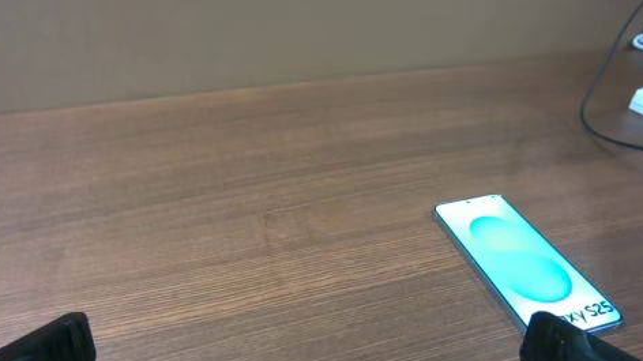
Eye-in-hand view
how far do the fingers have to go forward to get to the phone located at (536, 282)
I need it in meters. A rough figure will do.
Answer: 0.18
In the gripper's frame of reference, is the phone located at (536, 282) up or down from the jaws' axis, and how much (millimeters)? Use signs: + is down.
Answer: 134
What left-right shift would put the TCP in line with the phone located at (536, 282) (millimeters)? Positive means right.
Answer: 162
